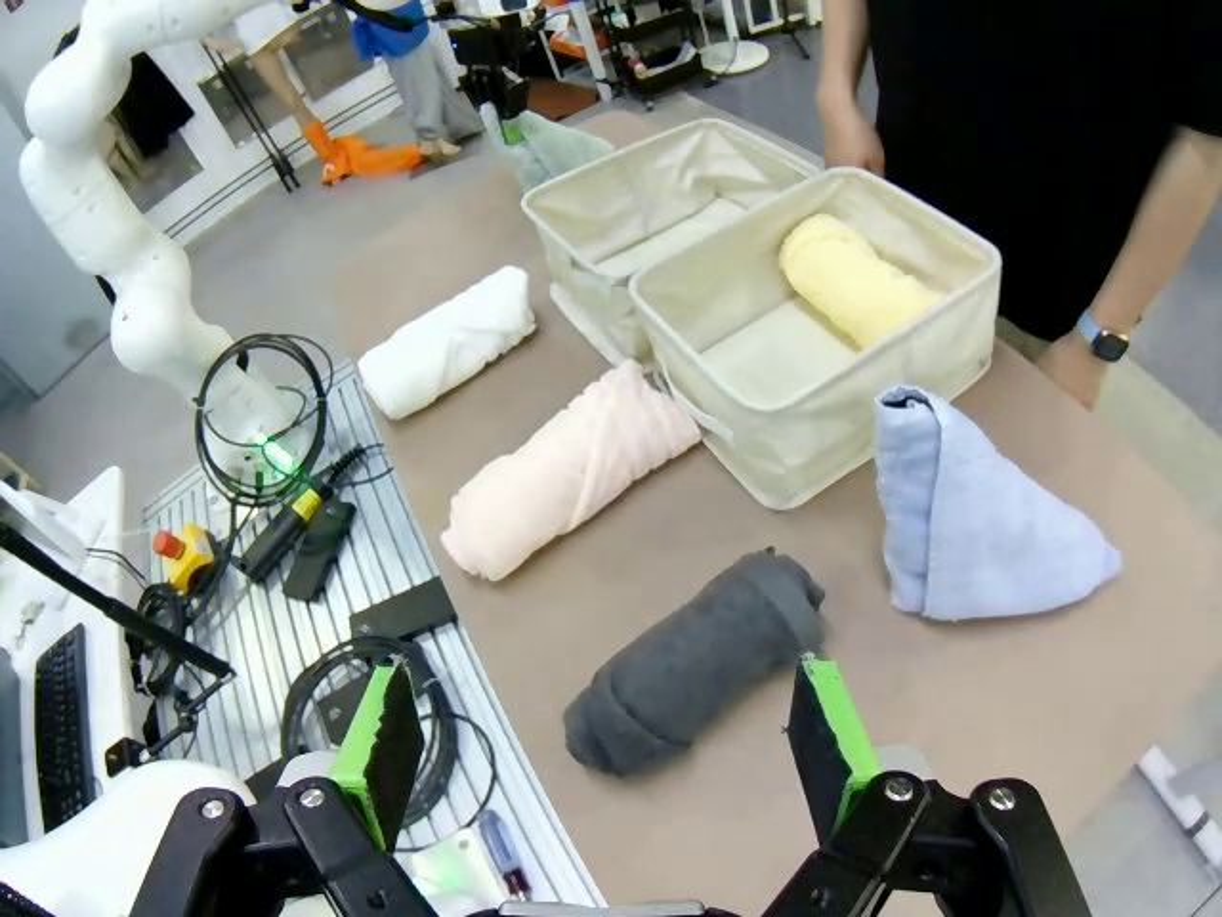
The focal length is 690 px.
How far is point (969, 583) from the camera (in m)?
0.45
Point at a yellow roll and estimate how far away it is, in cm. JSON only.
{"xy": [863, 295], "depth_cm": 60.3}
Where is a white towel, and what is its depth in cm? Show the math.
Position in the image: (461, 335)
Opposite edges: (370, 394), (525, 293)
Span in pixels = sqrt((525 - 370)^2 + (394 - 293)^2) = 185 px
True span: about 20.7 cm
Depth = focal length * true span / span in pixels = 690 * 20.7 / 185 = 77.2 cm
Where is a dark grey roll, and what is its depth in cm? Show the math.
Position in the image: (749, 625)
Opposite edges: (577, 758), (810, 579)
Span in pixels = sqrt((810 - 577)^2 + (758 - 579)^2) = 294 px
True span: about 21.1 cm
Depth = focal length * true span / span in pixels = 690 * 21.1 / 294 = 49.5 cm
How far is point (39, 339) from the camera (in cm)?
321.2
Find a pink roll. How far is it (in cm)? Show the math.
Position in the image: (621, 428)
Opposite edges: (447, 551), (667, 396)
Span in pixels = sqrt((667 - 447)^2 + (551 - 396)^2) = 269 px
True span: about 24.0 cm
Depth = focal length * true span / span in pixels = 690 * 24.0 / 269 = 61.6 cm
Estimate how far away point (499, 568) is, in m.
0.59
